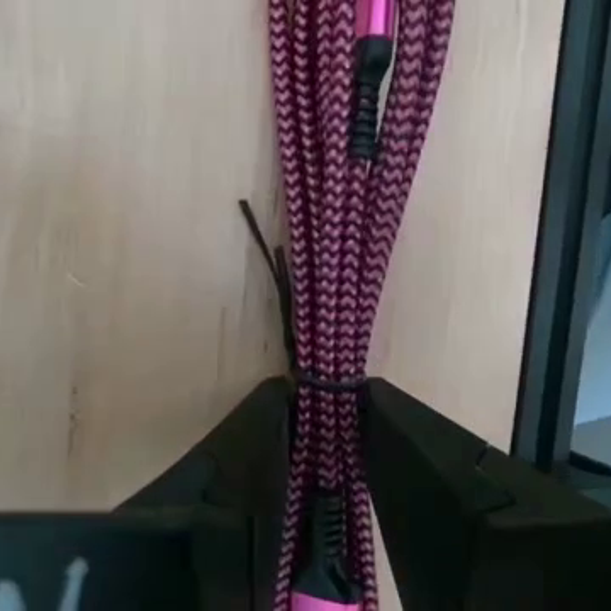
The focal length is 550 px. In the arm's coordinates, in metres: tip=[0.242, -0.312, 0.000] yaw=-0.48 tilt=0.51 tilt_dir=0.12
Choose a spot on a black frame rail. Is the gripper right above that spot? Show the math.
Black frame rail: at (571, 238)
Spot straight below the gripper: (326, 406)
Offset right in the image ≈ 0.070 m
Offset up in the image ≈ 0.035 m
Image right, in the arm's axes = (cos(yaw), sin(yaw)) = (cos(-0.48), sin(-0.48)) = (0.887, -0.462)
Image up, in the arm's axes = (-sin(yaw), cos(yaw)) = (0.462, 0.887)
Move = offset right · image right + offset up · image up = 0.070 · (0.887, -0.462) + 0.035 · (0.462, 0.887) = (0.078, -0.001) m
Goal = tip + move = (0.242, -0.312) + (0.078, -0.001) = (0.320, -0.313) m
Length of the move = √(0.078² + (-0.001)²) = 0.078 m
Lined up (within 0.02 m)? 0.078 ≥ 0.02, so no
